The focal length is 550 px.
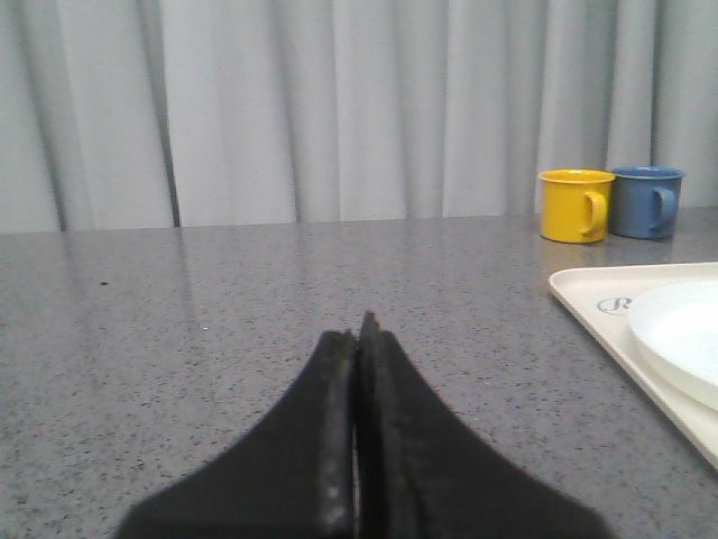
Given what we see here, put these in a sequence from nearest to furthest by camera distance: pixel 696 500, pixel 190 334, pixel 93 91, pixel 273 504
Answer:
pixel 273 504 → pixel 696 500 → pixel 190 334 → pixel 93 91

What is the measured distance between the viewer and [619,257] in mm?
536

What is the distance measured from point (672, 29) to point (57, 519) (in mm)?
783

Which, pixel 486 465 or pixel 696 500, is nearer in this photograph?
pixel 486 465

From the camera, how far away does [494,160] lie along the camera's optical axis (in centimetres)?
70.3

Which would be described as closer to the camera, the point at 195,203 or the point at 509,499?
the point at 509,499

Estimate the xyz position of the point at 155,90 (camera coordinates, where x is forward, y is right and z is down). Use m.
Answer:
(0.683, -0.252, -0.190)

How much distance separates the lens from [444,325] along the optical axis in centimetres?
40.1

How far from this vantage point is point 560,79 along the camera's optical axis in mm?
672

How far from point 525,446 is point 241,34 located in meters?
0.56

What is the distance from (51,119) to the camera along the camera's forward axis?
2.242 ft

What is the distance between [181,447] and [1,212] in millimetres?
569

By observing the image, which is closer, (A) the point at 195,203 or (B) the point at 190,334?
(B) the point at 190,334

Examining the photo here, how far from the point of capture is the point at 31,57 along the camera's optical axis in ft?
2.17

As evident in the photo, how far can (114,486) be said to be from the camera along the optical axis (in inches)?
9.95

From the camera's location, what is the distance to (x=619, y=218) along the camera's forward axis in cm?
60.1

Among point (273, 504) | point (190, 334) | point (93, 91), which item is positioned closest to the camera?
point (273, 504)

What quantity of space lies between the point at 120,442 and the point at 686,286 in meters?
0.38

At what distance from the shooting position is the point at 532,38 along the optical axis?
0.68 m

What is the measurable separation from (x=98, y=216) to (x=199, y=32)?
264 millimetres

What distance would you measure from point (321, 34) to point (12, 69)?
36.2cm

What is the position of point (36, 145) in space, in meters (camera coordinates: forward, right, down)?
(0.678, -0.395, -0.121)

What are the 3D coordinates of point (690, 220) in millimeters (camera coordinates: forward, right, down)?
(659, 392, -28)
